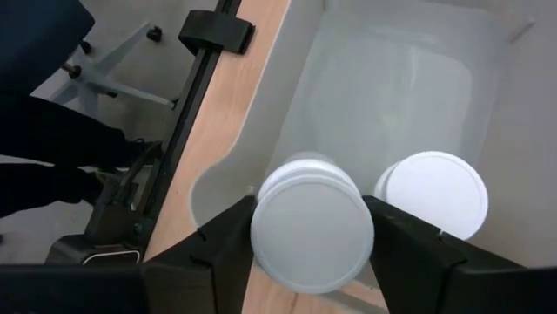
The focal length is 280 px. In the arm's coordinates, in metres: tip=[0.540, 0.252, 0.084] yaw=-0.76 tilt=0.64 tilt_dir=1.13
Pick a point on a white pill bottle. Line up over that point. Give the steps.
White pill bottle: pixel (312, 228)
Spot straight below the gripper: (306, 206)
Error right in the image ≈ 0.005 m
Error up in the image ≈ -0.009 m
Image right, in the arm's axes = (cos(yaw), sin(yaw)) = (cos(-0.76), sin(-0.76)) = (0.725, -0.689)
Image up, in the arm's axes = (-sin(yaw), cos(yaw)) = (0.689, 0.725)
Move = error right × image right + error up × image up = 0.005 × (0.725, -0.689) + (-0.009) × (0.689, 0.725) = (-0.003, -0.010) m
New position = tip + move = (0.540, 0.252) + (-0.003, -0.010) = (0.537, 0.242) m
Length of the move = √((-0.003)² + (-0.010)²) = 0.010 m
Lined up before moving (within 0.02 m)? 0.010 < 0.02, so yes
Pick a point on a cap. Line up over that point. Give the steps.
Cap: pixel (300, 178)
Spot straight below the gripper: (306, 206)
Error right in the image ≈ 0.003 m
Error up in the image ≈ 0.006 m
Image right, in the arm's axes = (cos(yaw), sin(yaw)) = (cos(-0.76), sin(-0.76)) = (0.725, -0.689)
Image up, in the arm's axes = (-sin(yaw), cos(yaw)) = (0.689, 0.725)
Move = error right × image right + error up × image up = 0.003 × (0.725, -0.689) + 0.006 × (0.689, 0.725) = (0.006, 0.002) m
New position = tip + move = (0.540, 0.252) + (0.006, 0.002) = (0.546, 0.254) m
Length of the move = √(0.006² + 0.002²) = 0.006 m
Lined up before moving (within 0.02 m)? 0.006 < 0.02, so yes
